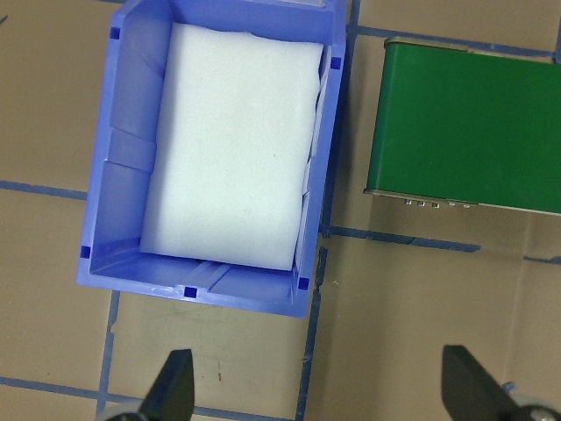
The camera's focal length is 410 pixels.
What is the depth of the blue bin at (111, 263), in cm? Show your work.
Actual span ≈ 19.9 cm
Edge pixels: (97, 127), (327, 159)
Span in the image = √((327 - 97)² + (159 - 127)²) = 232 px
Depth = focal length × actual span / span in the image = 410 × 19.9 / 232 = 35.2 cm
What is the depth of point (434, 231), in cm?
47.8
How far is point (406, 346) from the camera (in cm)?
48.1
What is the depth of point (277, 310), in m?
0.346
